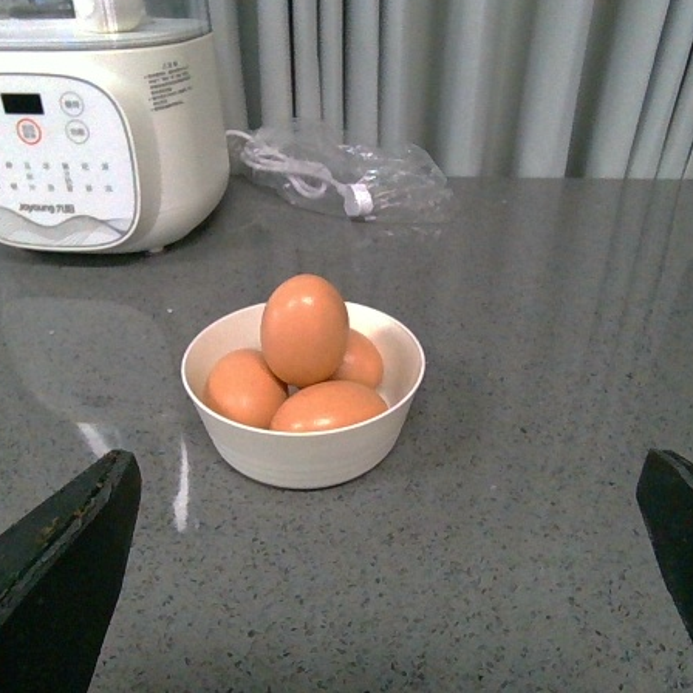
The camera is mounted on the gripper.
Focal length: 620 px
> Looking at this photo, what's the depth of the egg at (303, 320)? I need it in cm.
It's roughly 27.8 cm from the lens.
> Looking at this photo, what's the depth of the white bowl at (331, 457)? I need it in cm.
It's roughly 27.1 cm from the lens.
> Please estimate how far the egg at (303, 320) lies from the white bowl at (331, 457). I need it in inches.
The distance is about 2.4 in.
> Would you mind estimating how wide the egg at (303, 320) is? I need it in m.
It measures about 0.041 m.
